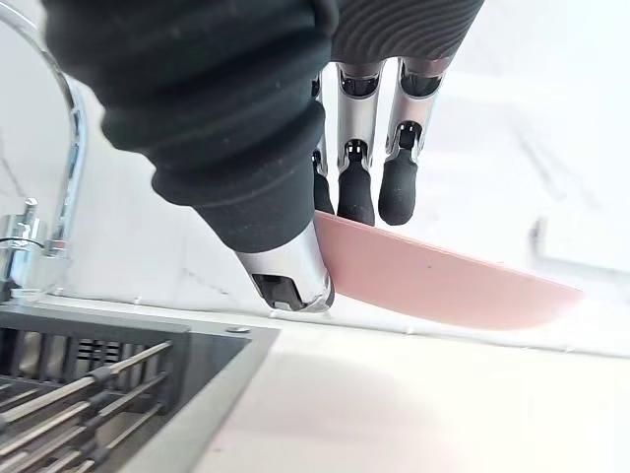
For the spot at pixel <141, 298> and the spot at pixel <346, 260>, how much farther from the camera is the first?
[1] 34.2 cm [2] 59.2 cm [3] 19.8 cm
1

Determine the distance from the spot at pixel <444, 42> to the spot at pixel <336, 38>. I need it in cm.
2.5 cm

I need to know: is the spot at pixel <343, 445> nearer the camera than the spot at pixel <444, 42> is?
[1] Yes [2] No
2

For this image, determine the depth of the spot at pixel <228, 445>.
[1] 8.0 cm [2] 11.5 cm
2

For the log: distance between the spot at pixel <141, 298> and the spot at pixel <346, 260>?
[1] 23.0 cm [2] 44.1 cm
2

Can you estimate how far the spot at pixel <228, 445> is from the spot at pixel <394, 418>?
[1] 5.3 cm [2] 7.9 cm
2

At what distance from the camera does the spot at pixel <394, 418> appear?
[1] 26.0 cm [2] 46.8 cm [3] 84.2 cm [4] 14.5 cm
4

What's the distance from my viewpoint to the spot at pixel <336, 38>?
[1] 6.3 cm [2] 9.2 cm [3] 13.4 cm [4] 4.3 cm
1

